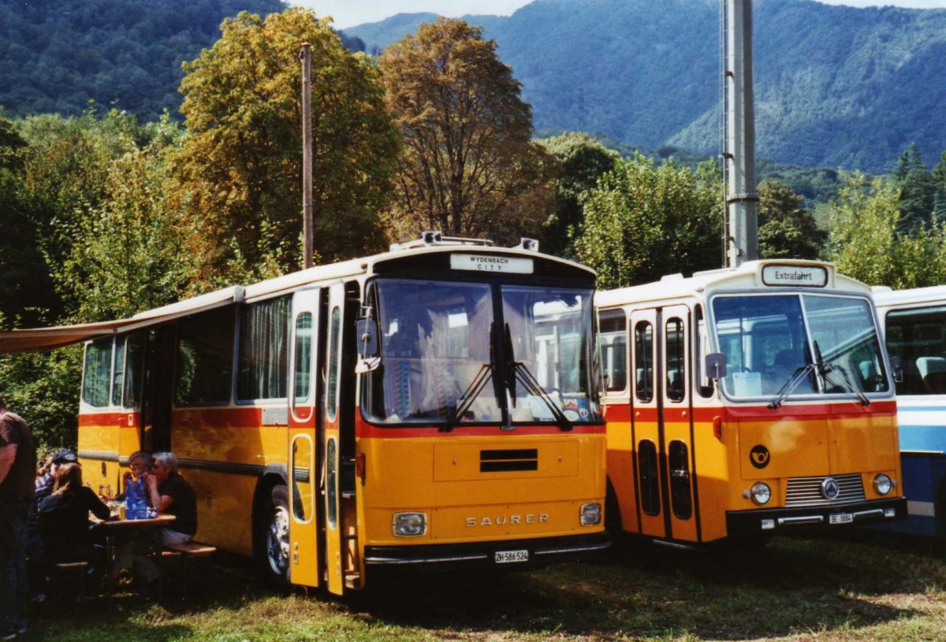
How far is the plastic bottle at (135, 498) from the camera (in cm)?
1064.8
